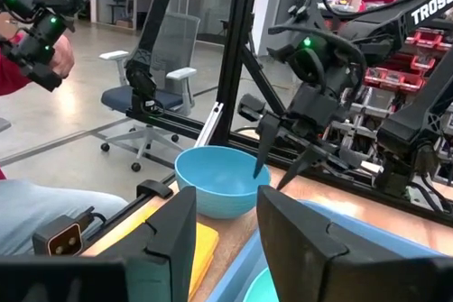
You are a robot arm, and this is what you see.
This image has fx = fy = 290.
which closer to hand, the tray near (248,265) or the bowl near (215,168) ... tray
